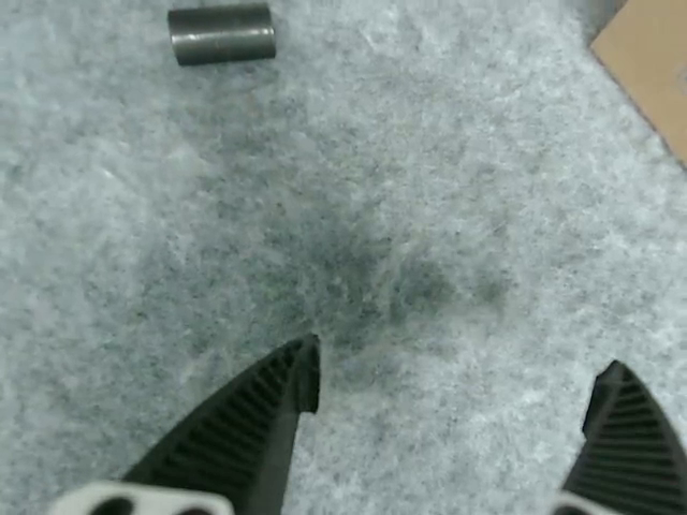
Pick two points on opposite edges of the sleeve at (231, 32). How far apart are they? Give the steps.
True span ≈ 3.4 cm
Opposite edges: (171, 38), (274, 29)
Span in pixels = sqrt((274 - 171)^2 + (38 - 29)^2) = 103 px
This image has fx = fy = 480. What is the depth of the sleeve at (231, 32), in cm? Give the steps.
Distance from the camera = focal length * true span / span in pixels = 480 * 3.4 / 103 = 15.8 cm
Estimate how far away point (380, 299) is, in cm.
15.9
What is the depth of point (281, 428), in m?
0.098
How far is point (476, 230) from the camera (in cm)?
17.0
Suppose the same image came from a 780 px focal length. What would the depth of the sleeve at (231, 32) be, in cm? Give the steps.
Distance from the camera = focal length * true span / span in pixels = 780 * 3.4 / 103 = 25.7 cm
